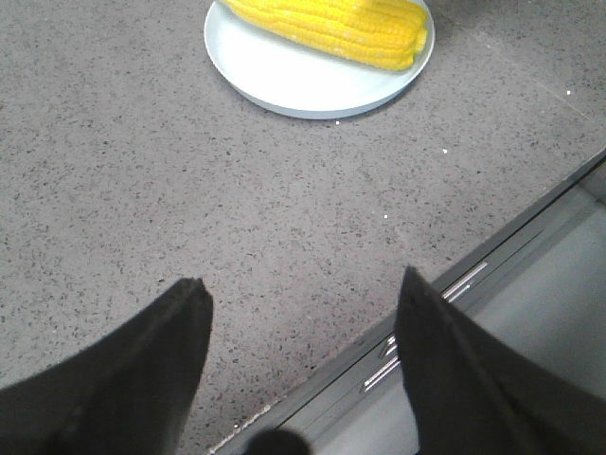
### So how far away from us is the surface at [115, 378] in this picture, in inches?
2.9 in

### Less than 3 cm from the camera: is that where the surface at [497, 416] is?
nope

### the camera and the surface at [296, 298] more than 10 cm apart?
yep

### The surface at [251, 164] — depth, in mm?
328 mm

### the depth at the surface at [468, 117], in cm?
34.9 cm

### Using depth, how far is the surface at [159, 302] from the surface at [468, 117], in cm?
30.5 cm

